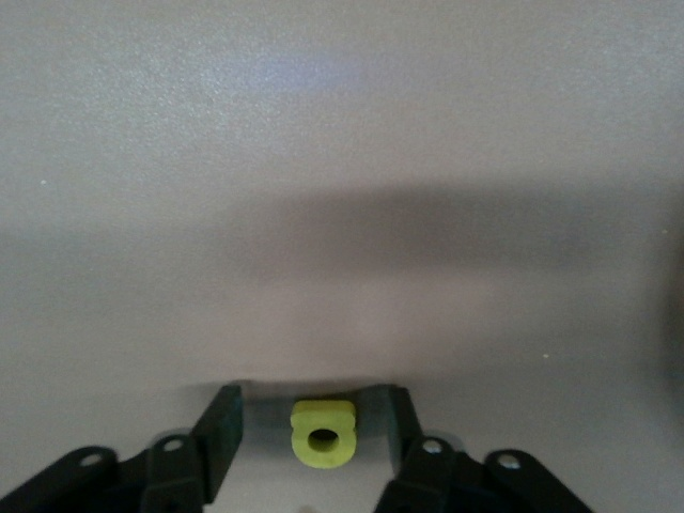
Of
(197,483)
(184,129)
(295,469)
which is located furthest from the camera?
(295,469)

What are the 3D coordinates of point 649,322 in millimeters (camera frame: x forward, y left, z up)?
(148, -110, -23)

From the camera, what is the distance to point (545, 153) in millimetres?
136

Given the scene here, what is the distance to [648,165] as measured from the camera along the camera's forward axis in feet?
0.447

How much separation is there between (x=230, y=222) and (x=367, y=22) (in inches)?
3.10

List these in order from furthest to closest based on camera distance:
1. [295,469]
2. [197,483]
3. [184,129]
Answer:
1. [295,469]
2. [184,129]
3. [197,483]

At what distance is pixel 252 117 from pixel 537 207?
0.100 meters

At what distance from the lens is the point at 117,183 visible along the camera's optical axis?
14.2 centimetres

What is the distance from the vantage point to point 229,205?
0.468ft

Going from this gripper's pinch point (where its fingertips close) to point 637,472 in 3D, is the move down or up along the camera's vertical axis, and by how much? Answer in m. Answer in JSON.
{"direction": "down", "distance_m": 0.025}

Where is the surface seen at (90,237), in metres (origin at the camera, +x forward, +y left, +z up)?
(0.146, 0.091, 0.007)

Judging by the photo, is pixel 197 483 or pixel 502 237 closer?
pixel 197 483

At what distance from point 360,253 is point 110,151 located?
0.302 feet

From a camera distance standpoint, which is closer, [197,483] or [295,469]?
[197,483]

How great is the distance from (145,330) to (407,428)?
0.101m

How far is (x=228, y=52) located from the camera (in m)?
0.132

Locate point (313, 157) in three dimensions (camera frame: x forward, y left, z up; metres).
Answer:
(0.138, 0.010, 0.034)

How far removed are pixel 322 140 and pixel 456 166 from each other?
0.046 metres

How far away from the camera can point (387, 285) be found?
5.81 inches

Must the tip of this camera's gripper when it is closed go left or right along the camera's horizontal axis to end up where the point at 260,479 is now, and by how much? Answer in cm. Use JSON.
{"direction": "left", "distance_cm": 2.4}

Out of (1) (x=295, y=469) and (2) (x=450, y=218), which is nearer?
(2) (x=450, y=218)

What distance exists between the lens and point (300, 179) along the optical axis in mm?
140

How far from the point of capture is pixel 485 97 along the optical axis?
133 mm

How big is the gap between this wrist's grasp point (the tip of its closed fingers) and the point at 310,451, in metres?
0.016

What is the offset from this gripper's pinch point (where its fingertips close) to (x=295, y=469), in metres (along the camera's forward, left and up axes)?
(0.002, 0.009, -0.025)

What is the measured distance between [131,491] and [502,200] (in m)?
0.137

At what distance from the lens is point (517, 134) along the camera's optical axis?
135mm
